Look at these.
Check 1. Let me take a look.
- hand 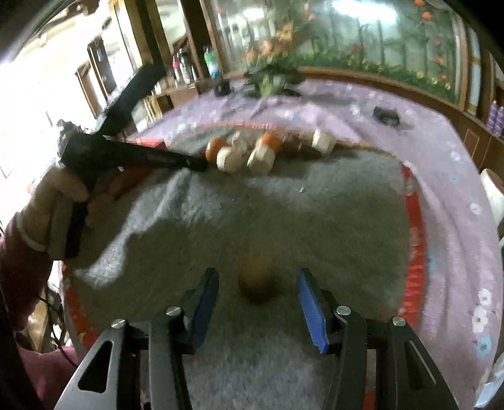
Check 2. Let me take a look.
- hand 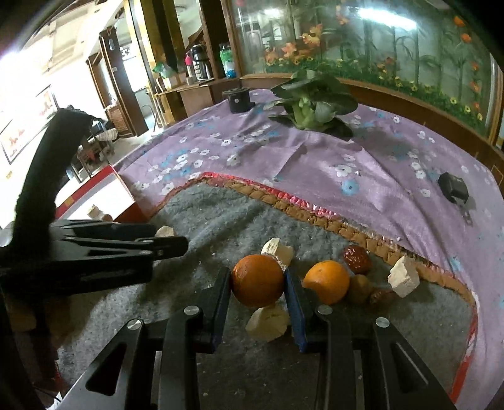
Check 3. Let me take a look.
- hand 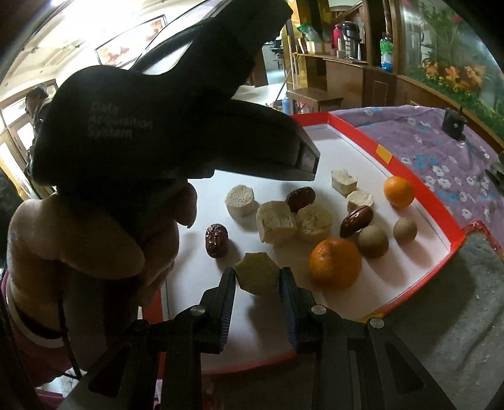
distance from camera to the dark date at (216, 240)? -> The dark date at (216, 240) sits about 0.15 m away.
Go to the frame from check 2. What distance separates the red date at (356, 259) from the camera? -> Somewhere near 0.14 m.
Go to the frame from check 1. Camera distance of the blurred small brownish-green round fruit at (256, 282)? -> Depth: 0.12 m.
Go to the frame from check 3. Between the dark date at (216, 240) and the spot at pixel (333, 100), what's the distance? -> About 1.39 m, straight-line.
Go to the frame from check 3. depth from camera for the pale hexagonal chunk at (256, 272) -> It's 0.12 m away.
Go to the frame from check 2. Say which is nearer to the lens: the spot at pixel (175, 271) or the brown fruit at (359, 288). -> the brown fruit at (359, 288)
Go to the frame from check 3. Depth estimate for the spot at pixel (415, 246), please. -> 0.13 m.
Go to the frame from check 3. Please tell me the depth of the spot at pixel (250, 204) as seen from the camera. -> Maybe 0.16 m.
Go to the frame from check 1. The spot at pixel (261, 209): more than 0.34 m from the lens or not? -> no
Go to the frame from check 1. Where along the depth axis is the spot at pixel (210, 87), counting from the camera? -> Roughly 1.35 m from the viewpoint.
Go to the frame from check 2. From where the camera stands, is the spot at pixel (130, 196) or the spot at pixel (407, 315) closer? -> The spot at pixel (407, 315) is closest.
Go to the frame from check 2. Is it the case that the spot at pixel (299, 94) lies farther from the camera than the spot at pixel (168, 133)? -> no
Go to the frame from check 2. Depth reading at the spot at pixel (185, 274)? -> Depth: 0.17 m.
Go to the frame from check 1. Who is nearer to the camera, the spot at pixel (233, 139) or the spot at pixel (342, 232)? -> Going with the spot at pixel (342, 232).
